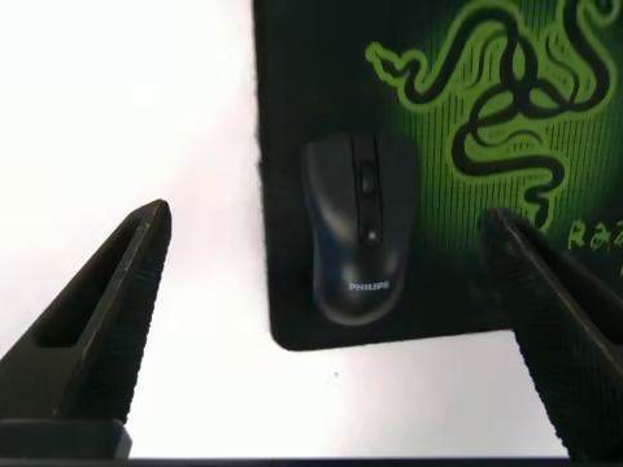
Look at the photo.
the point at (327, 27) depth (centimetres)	21
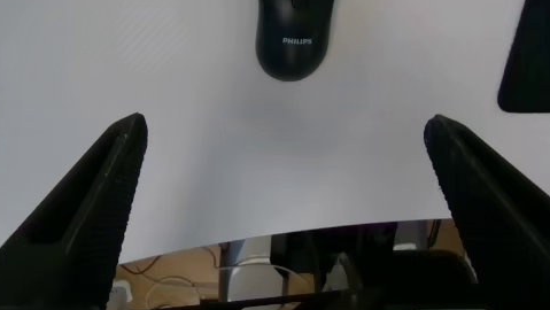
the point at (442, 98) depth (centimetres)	32
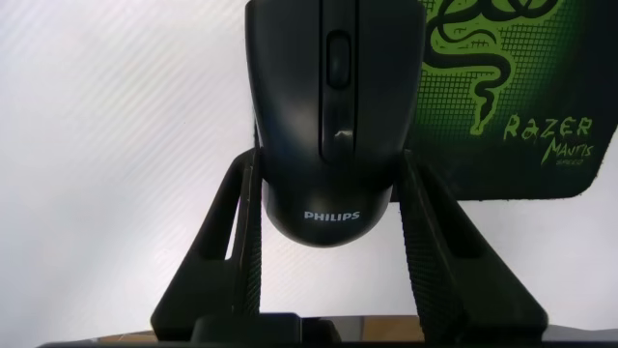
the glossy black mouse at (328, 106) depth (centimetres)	10
